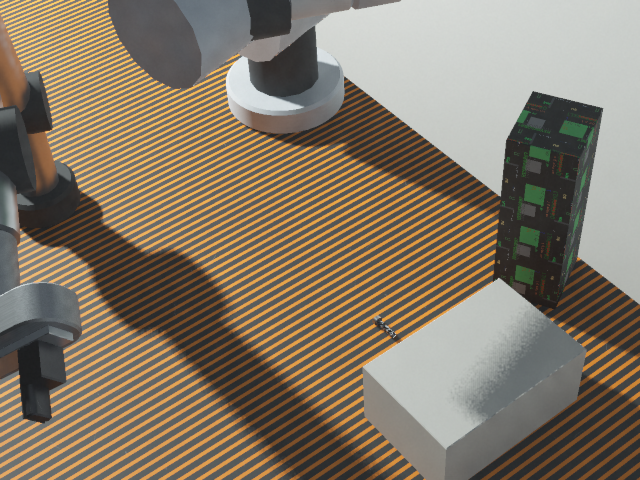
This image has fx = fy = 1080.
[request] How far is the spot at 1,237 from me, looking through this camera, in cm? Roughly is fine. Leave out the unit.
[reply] 73
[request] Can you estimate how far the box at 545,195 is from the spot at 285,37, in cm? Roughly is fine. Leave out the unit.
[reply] 36
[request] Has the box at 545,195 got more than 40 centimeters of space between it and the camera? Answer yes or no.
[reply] yes
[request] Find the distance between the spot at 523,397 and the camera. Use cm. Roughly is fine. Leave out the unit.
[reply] 92
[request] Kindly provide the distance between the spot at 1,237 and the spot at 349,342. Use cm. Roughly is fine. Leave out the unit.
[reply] 42
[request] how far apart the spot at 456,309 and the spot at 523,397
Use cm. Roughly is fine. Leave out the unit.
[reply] 11
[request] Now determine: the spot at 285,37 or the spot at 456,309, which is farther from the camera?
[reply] spot at 285,37
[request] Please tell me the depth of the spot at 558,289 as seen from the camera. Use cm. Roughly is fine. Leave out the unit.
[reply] 105
